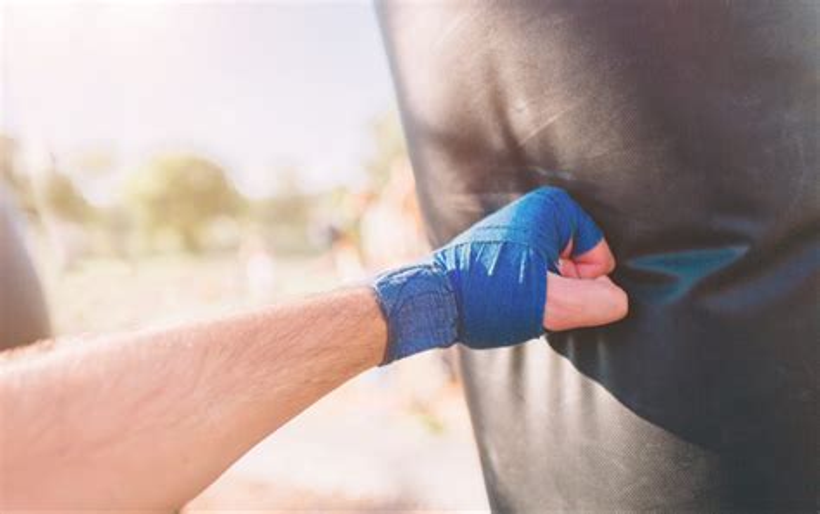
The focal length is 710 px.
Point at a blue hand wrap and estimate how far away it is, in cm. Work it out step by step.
Pixel: (485, 277)
Edge pixels: (388, 341), (585, 213)
Apparent size = √((585 − 388)² + (341 − 213)²) = 235 px
True size ≈ 16.5 cm
Distance = focal length × true size / apparent size = 710 × 16.5 / 235 = 49.9 cm
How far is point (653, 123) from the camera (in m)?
0.476
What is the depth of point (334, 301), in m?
0.470
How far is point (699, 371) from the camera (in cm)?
48.4
